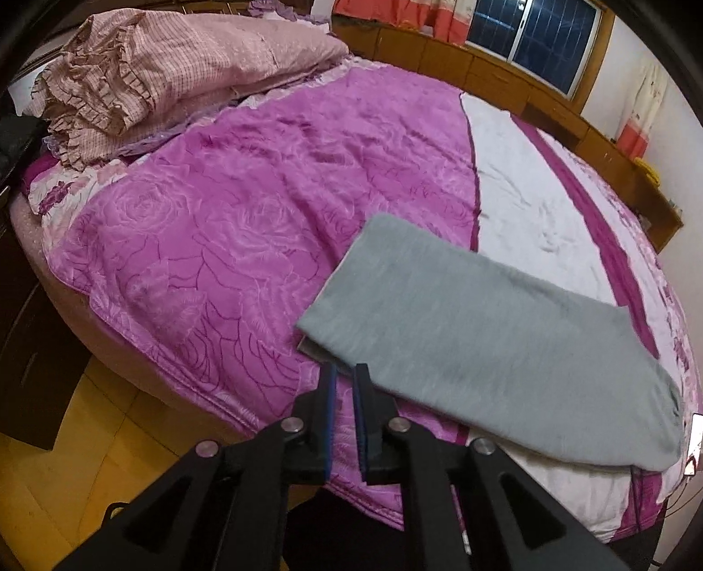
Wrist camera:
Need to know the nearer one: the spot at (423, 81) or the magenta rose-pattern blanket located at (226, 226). the magenta rose-pattern blanket located at (226, 226)
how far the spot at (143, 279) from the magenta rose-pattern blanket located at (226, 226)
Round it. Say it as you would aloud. eight centimetres
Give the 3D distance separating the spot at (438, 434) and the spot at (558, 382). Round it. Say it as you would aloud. thirteen centimetres
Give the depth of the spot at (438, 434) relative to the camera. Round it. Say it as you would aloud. thirteen centimetres
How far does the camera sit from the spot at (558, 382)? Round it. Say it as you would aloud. seventeen centimetres
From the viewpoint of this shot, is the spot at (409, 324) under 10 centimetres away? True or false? false
